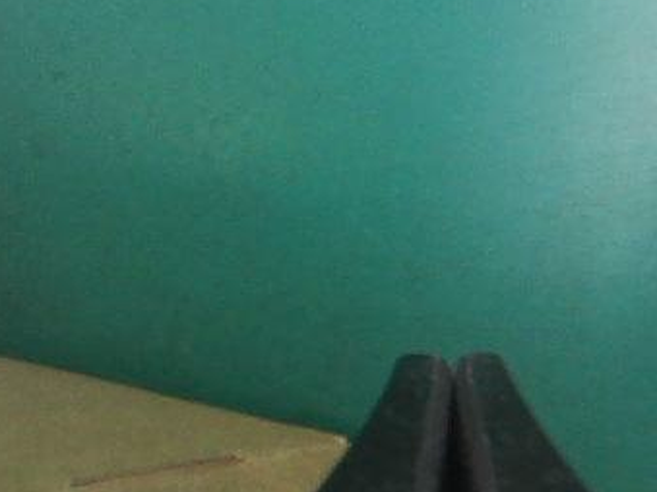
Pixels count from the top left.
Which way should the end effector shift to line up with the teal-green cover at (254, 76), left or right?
Left.
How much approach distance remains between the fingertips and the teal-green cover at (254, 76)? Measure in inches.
7.0in.
